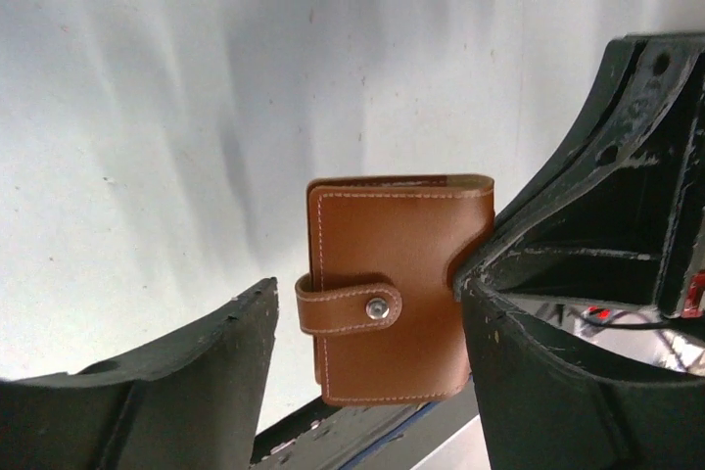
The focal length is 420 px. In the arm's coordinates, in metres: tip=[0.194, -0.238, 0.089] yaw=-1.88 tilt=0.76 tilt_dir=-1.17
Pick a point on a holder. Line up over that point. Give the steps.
Holder: at (397, 284)
Going straight down, the gripper lands at: (331, 261)
Gap right in the image ≈ 0.024 m
Gap up in the image ≈ -0.012 m
Image right, in the arm's axes = (cos(yaw), sin(yaw)) = (cos(-1.88), sin(-1.88)) = (-0.304, -0.953)
Image up, in the arm's axes = (-sin(yaw), cos(yaw)) = (0.953, -0.304)
Move = gap right · image right + gap up · image up = 0.024 · (-0.304, -0.953) + (-0.012) · (0.953, -0.304) = (-0.019, -0.019) m
New position = tip + move = (0.194, -0.238) + (-0.019, -0.019) = (0.175, -0.257) m
Length of the move = √((-0.019)² + (-0.019)²) = 0.027 m
Already lined up (within 0.02 m)? 0.027 ≥ 0.02, so no
